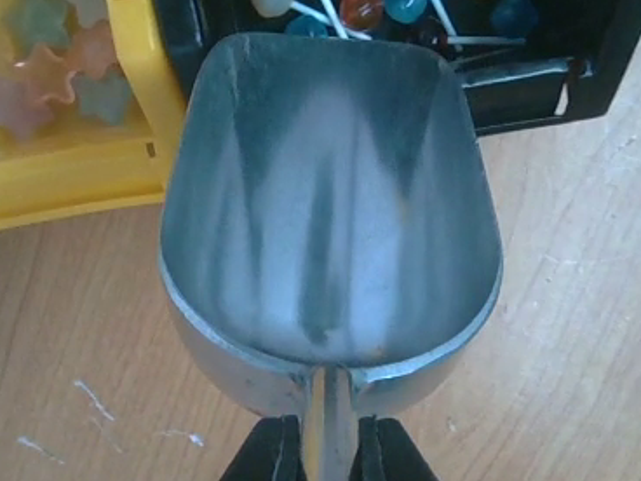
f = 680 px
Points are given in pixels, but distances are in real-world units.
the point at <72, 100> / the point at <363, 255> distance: 15.2 centimetres
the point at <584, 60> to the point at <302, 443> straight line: 14.9 centimetres
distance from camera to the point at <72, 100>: 22.3 centimetres
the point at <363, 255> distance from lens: 11.0 centimetres
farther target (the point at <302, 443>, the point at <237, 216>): The point at <237, 216>
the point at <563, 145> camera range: 23.8 centimetres
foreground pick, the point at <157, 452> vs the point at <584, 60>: The point at <584, 60>
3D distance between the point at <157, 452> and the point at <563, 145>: 18.8 centimetres
